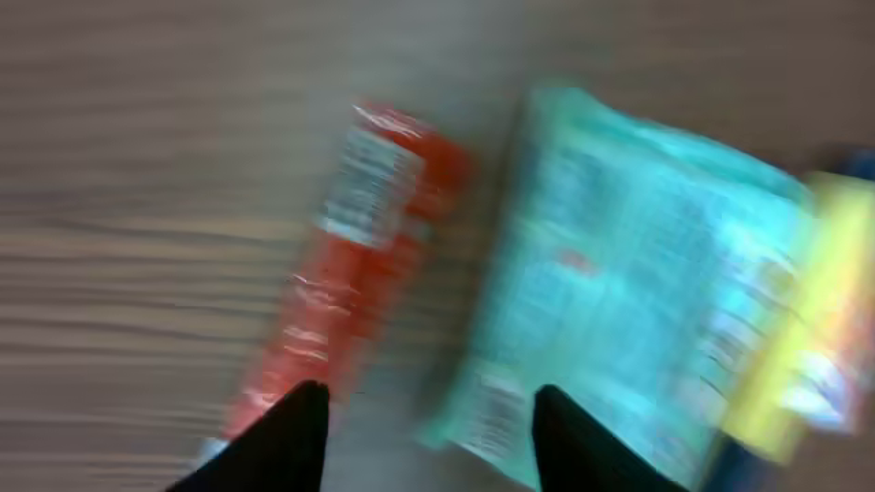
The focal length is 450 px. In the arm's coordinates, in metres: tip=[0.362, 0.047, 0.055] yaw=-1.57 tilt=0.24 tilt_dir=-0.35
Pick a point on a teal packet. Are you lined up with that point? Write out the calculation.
Teal packet: at (654, 224)
Where the gripper would land: (418, 307)
Gap right in the picture ≈ 0.061 m
Gap up in the picture ≈ 0.035 m
Picture right, in the arm's axes = (cos(yaw), sin(yaw)) = (cos(-1.57), sin(-1.57)) = (0.001, -1.000)
Picture up, in the arm's axes = (-sin(yaw), cos(yaw)) = (1.000, 0.001)
Move = gap right × picture right + gap up × picture up = 0.061 × (0.001, -1.000) + 0.035 × (1.000, 0.001) = (0.035, -0.061) m
Goal = tip + move = (0.362, 0.047) + (0.035, -0.061) = (0.397, -0.014) m
Length of the move = √(0.035² + (-0.061)²) = 0.070 m
Lined up (within 0.02 m)? 0.070 ≥ 0.02, so no
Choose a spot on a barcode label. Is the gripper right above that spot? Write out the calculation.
Barcode label: at (380, 168)
Where the gripper would land: (418, 307)
Gap right in the picture ≈ -0.013 m
Gap up in the picture ≈ 0.048 m
Picture right, in the arm's axes = (cos(yaw), sin(yaw)) = (cos(-1.57), sin(-1.57)) = (0.001, -1.000)
Picture up, in the arm's axes = (-sin(yaw), cos(yaw)) = (1.000, 0.001)
Move = gap right × picture right + gap up × picture up = -0.013 × (0.001, -1.000) + 0.048 × (1.000, 0.001) = (0.048, 0.013) m
Goal = tip + move = (0.362, 0.047) + (0.048, 0.013) = (0.410, 0.060) m
Length of the move = √(0.048² + 0.013²) = 0.050 m
Lined up (within 0.02 m)? 0.050 ≥ 0.02, so no
